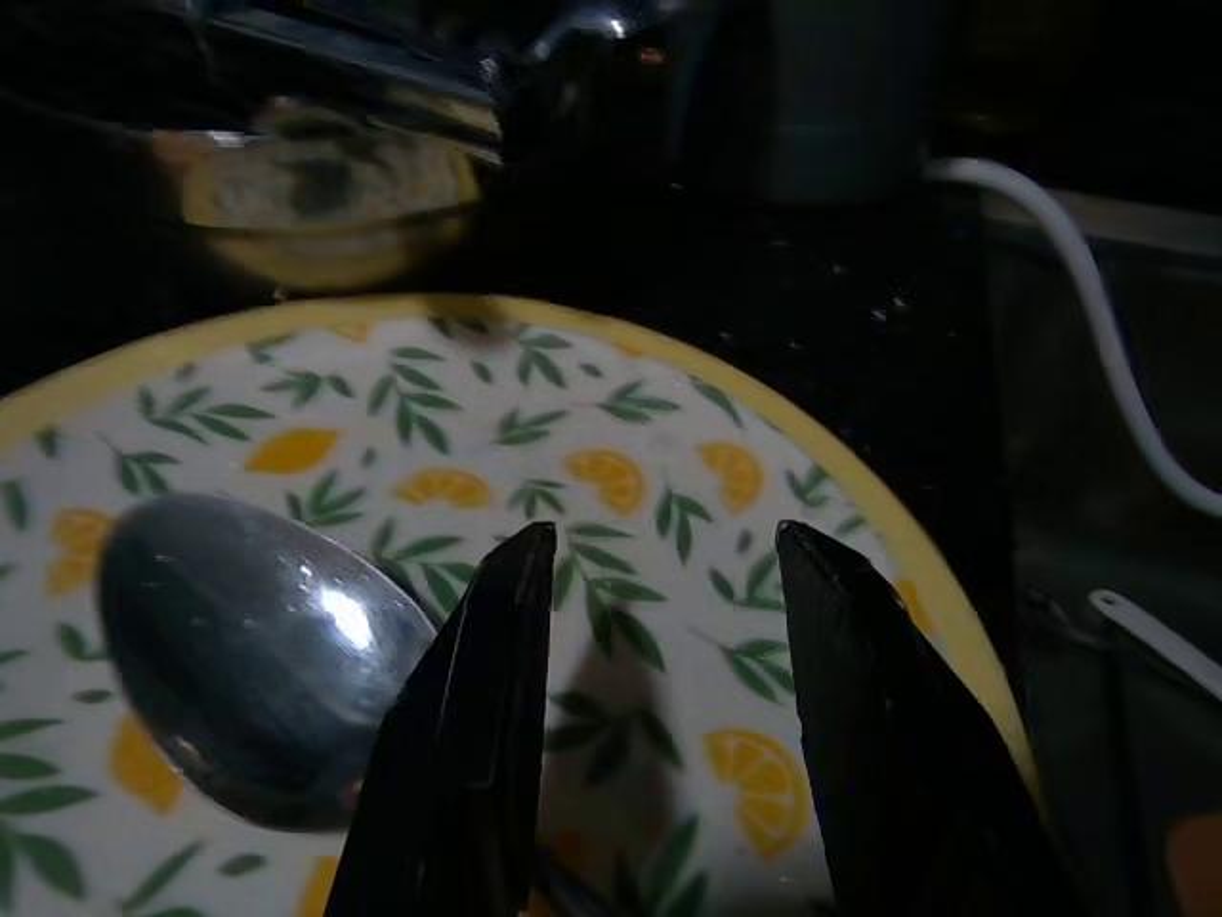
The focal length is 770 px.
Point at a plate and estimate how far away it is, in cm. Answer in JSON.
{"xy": [631, 430], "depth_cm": 17.8}
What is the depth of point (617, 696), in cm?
13.1
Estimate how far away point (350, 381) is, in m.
0.185
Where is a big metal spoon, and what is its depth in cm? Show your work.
Pixel: (260, 648)
Endpoints: (185, 775), (299, 523)
Size in the image = sqrt((299 - 185)^2 + (775 - 523)^2) = 277 px
Actual size: about 4.5 cm
Depth = focal length * actual size / size in the image = 770 * 4.5 / 277 = 12.5 cm
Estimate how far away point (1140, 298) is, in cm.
36.0
